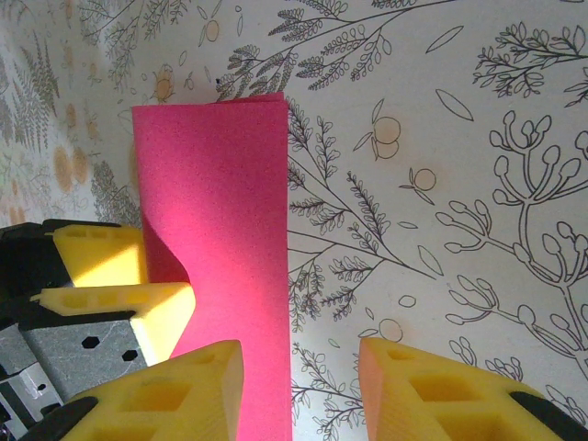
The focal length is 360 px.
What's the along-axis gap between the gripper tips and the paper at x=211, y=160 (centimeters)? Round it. 9 cm
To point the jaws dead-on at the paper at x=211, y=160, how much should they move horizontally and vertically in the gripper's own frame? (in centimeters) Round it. left 4 cm and up 3 cm
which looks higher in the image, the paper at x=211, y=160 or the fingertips the paper at x=211, y=160
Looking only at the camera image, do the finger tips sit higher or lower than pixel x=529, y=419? higher
